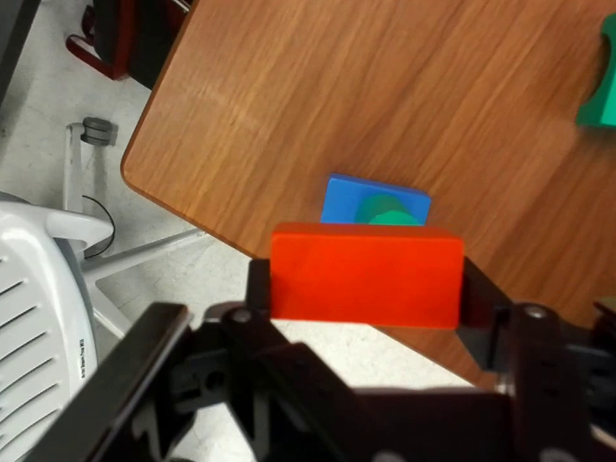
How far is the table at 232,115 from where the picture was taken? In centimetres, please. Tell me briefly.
Depth: 29.5cm.
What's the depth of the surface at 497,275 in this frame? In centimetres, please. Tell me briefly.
The surface at 497,275 sits about 30.1cm away.
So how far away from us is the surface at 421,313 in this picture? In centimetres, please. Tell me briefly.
The depth is 15.1cm.
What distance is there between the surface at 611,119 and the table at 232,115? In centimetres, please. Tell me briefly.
roughly 20.9cm
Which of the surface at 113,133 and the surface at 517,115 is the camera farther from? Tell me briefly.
The surface at 113,133 is more distant.
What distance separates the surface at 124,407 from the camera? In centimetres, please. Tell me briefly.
8.5cm.
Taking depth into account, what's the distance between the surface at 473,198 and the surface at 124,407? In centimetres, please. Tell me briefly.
I'd say 25.3cm.
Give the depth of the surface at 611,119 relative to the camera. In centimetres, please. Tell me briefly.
Depth: 25.2cm.
